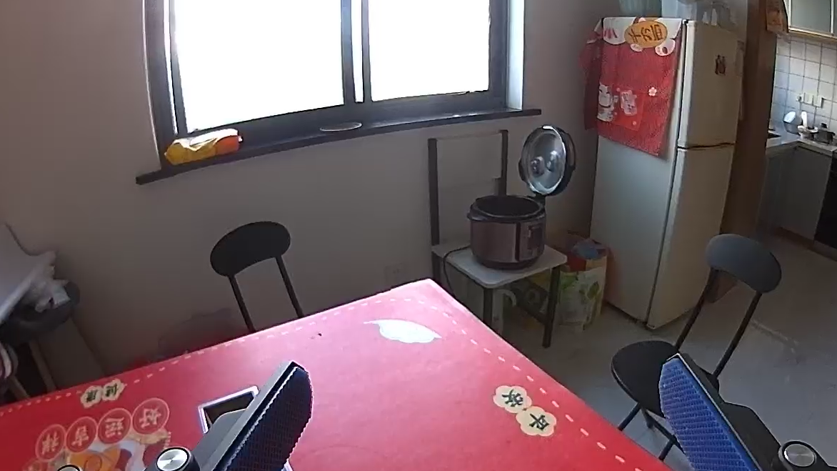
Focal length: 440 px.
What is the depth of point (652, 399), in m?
0.994
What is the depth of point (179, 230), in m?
1.174
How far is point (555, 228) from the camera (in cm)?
213.9
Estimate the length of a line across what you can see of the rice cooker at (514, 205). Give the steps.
True span: about 57.8 cm
Opposite edges: (492, 267), (545, 126)
Span in pixels = sqrt((545 - 492)^2 + (267 - 126)^2) = 151 px
